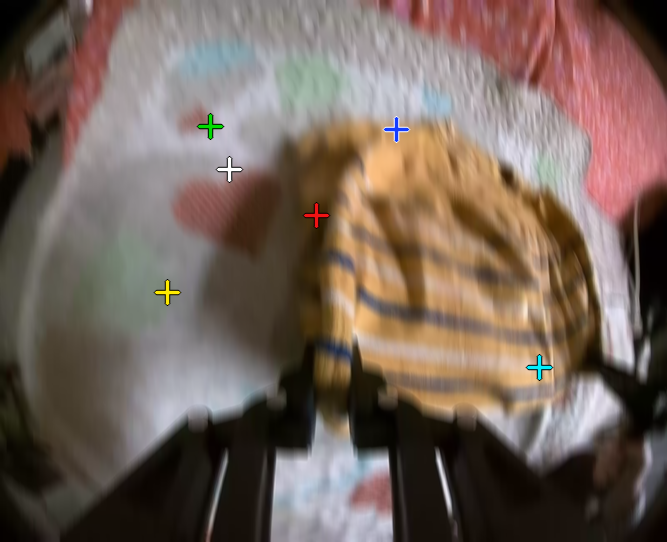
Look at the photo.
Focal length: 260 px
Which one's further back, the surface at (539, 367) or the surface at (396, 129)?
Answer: the surface at (396, 129)
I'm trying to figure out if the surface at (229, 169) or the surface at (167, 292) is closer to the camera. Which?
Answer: the surface at (167, 292)
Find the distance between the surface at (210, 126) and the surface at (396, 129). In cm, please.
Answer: about 19.3 cm
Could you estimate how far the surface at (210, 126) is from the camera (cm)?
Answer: about 20.6 cm
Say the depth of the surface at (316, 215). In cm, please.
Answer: about 17.8 cm
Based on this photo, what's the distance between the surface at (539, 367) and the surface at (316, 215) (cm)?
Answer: about 21.8 cm
